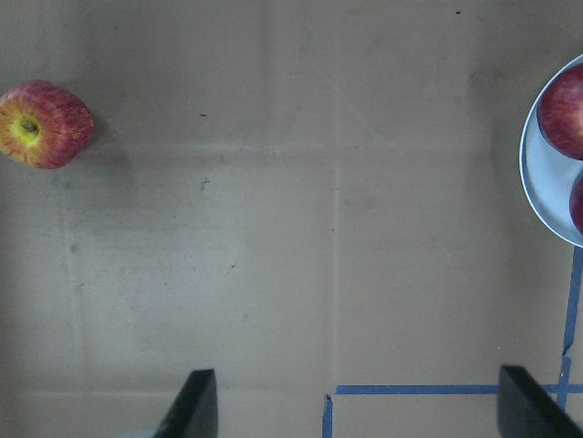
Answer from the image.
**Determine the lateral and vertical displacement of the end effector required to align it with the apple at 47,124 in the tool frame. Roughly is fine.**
Shift 22 centimeters to the left and 10 centimeters up.

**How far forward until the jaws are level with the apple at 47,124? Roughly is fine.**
I'd say 20 centimeters.

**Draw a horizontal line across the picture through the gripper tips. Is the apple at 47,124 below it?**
No.

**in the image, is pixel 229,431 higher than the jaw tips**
No.

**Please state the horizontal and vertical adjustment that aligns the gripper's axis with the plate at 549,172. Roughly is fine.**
In the tool frame, pointing the fingers straight at the plate at 549,172 calls for a shift of 19 centimeters to the right and 7 centimeters up.

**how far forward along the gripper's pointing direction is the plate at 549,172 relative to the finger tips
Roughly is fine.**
Close to 26 centimeters.

